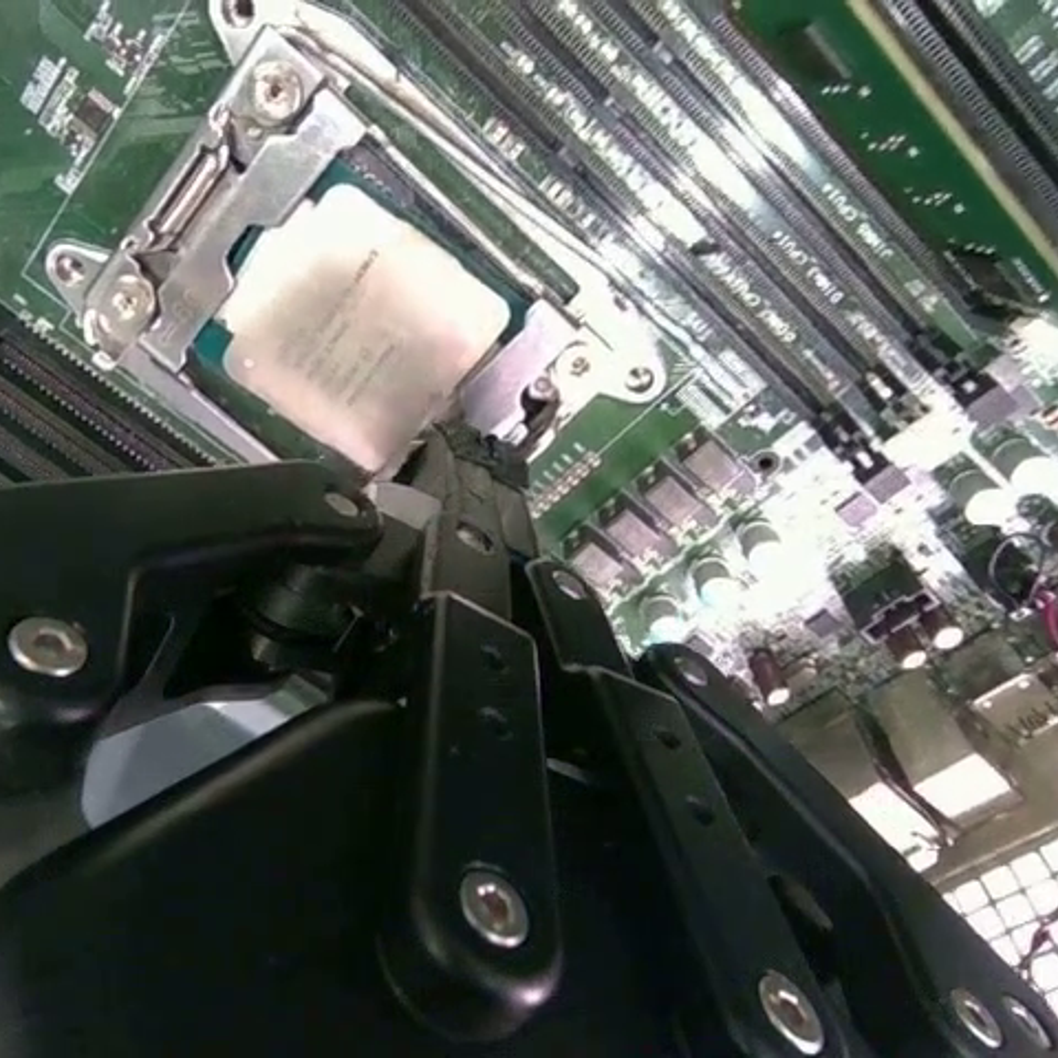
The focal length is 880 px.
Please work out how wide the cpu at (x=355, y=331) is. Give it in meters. ~0.043 m.
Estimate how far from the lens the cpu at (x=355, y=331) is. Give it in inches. ~6.2 in.
